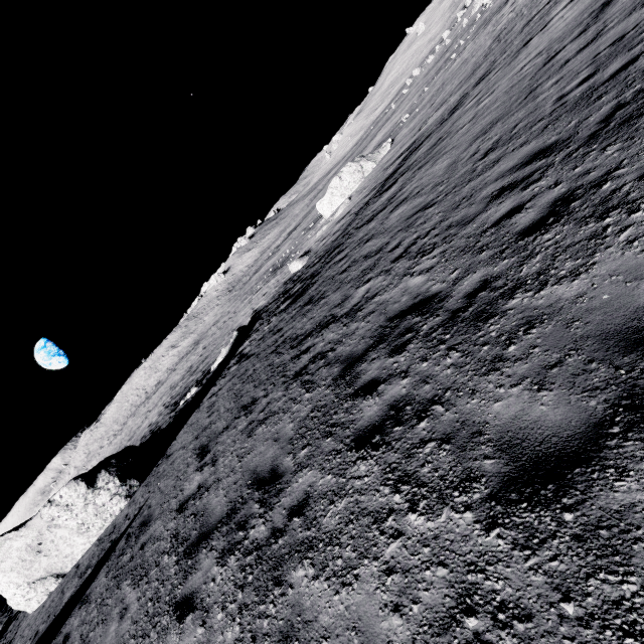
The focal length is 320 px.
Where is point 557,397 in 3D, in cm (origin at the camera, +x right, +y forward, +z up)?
(207, 282, -67)

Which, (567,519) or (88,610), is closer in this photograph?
(567,519)

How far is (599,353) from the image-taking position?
2.84 meters

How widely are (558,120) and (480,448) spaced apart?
7925 millimetres

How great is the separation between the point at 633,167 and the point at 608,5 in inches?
411

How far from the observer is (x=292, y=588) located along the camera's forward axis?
3.48 meters

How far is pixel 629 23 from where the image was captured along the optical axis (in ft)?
25.0

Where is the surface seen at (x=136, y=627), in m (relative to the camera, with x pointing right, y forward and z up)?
(-3.02, 5.24, -4.97)

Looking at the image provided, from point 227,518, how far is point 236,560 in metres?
1.14

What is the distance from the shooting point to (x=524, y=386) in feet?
10.3

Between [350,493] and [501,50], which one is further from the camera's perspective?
[501,50]

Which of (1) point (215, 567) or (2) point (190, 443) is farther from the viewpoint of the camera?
(2) point (190, 443)

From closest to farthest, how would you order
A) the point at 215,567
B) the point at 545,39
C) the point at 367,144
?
the point at 215,567 < the point at 545,39 < the point at 367,144

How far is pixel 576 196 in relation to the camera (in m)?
4.76

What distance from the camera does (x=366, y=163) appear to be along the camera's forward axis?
30625 millimetres

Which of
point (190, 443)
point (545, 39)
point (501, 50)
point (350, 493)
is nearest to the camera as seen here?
point (350, 493)

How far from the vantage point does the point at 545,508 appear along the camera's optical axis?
7.56ft

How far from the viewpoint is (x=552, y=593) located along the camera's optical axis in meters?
1.97

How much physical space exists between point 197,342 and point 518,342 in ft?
194

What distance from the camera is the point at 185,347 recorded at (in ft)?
222

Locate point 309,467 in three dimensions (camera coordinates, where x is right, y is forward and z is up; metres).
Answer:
(-0.19, 4.87, -2.20)

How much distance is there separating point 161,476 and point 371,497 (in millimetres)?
10533

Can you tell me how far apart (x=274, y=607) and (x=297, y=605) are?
0.38 meters
